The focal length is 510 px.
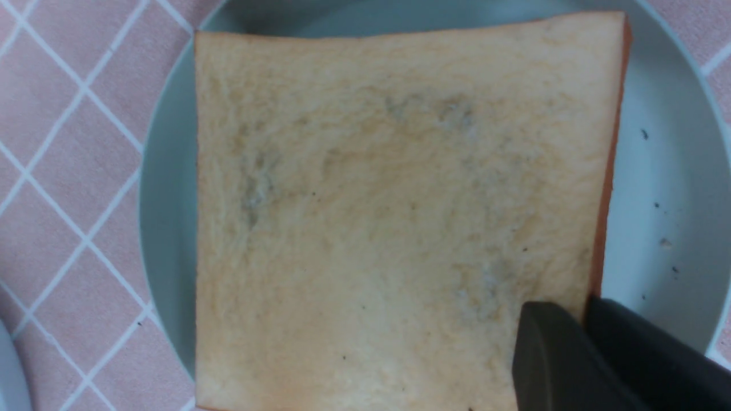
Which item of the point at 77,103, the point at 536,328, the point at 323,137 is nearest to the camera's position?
the point at 536,328

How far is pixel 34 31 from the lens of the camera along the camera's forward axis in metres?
0.22

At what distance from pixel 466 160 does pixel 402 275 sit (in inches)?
1.31

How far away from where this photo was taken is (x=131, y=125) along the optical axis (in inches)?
8.31

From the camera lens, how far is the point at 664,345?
0.307 ft

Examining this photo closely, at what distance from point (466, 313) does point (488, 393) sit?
0.02m

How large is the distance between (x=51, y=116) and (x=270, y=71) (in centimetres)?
14.3

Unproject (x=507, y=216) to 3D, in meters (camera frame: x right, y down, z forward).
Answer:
(0.033, 0.001, 0.122)

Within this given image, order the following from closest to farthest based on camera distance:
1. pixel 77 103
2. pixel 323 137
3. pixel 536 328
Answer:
1. pixel 536 328
2. pixel 323 137
3. pixel 77 103

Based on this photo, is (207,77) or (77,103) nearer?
(207,77)

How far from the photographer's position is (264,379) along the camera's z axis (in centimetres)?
14.0

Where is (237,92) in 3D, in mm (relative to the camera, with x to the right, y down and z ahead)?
(-34, -31, 132)

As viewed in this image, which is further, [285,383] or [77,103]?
[77,103]

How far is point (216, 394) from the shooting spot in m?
0.14

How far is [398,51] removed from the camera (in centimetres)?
12.4

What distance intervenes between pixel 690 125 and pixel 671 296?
0.173ft

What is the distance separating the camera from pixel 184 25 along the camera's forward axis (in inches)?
7.89

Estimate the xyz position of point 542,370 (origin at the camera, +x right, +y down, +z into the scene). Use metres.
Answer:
(0.032, 0.029, 0.095)

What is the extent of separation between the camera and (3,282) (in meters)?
0.23

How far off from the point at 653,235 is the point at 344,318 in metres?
0.10

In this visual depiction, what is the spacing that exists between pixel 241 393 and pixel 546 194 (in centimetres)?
9.5

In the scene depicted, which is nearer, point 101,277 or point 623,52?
point 623,52

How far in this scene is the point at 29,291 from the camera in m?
0.23
